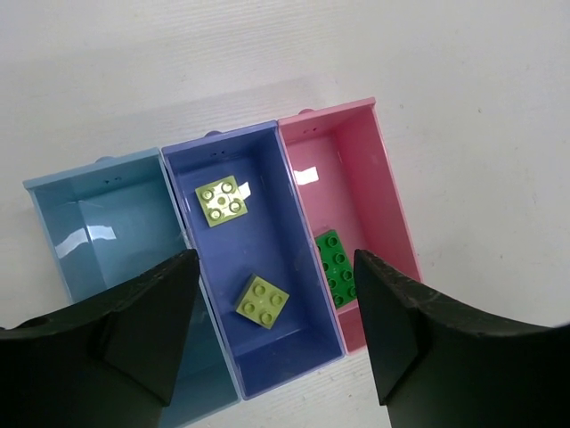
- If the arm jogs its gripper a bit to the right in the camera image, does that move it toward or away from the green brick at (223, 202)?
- away from
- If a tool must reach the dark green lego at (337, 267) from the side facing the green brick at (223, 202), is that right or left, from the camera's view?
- left
